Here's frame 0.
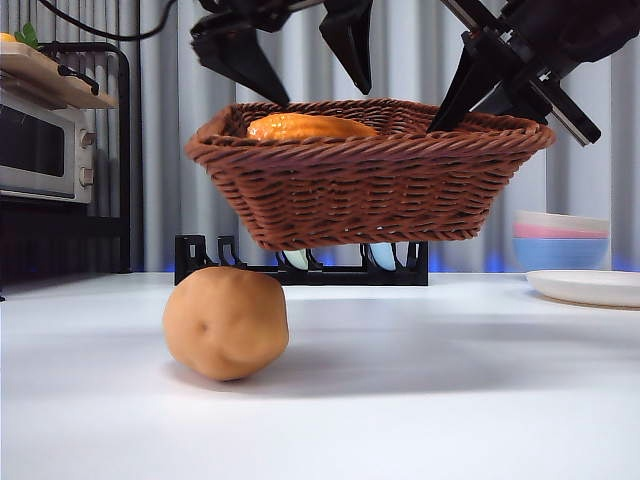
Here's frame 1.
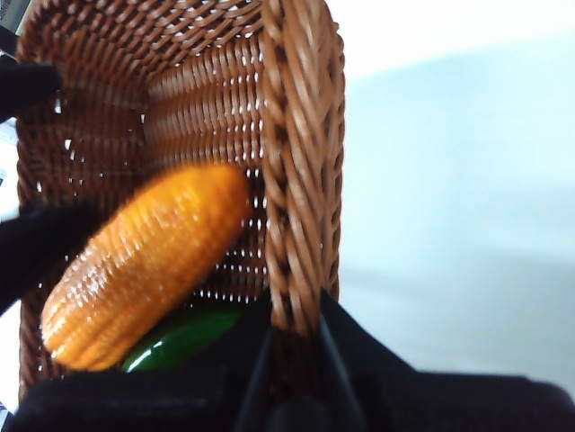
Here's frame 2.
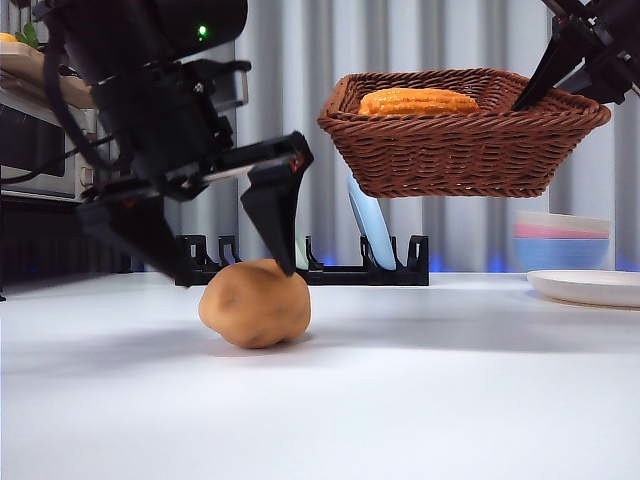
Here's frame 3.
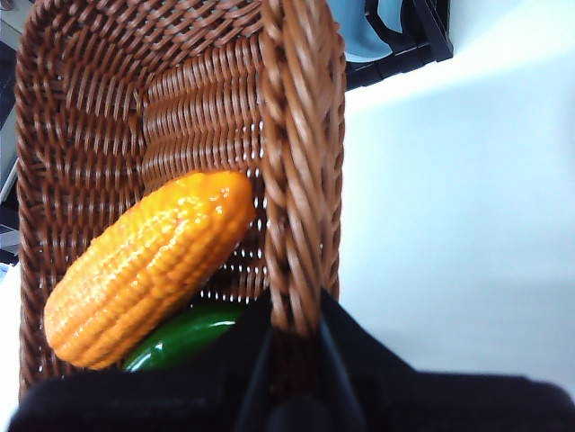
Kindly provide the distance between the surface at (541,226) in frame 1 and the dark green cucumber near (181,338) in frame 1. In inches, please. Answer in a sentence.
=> From the surface at (541,226) in frame 1 to the dark green cucumber near (181,338) in frame 1 it is 8.5 inches.
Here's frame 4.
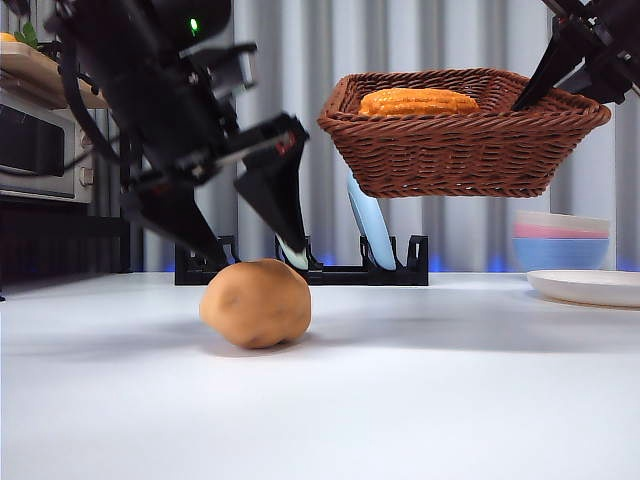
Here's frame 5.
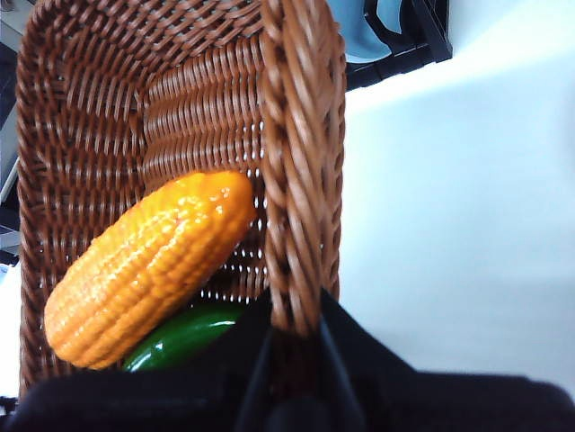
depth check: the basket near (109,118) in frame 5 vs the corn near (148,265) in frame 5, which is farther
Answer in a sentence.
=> Out of the basket near (109,118) in frame 5 and the corn near (148,265) in frame 5, the one further from the camera is the basket.
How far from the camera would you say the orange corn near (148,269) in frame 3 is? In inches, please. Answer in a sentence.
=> The range from the camera to the orange corn near (148,269) in frame 3 is 6.1 inches.
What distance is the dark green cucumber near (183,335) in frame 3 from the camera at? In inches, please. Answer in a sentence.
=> The distance from the camera to the dark green cucumber near (183,335) in frame 3 is 6.4 inches.
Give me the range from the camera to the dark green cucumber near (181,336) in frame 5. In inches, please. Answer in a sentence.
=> From where the picture was taken, the dark green cucumber near (181,336) in frame 5 is about 6.3 inches away.
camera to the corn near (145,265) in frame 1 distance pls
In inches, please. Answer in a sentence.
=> The corn near (145,265) in frame 1 sits 6.5 inches from the camera.
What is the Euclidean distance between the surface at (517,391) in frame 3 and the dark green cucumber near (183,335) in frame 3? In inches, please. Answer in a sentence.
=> Going straight from the surface at (517,391) in frame 3 to the dark green cucumber near (183,335) in frame 3 covers 5.2 inches.
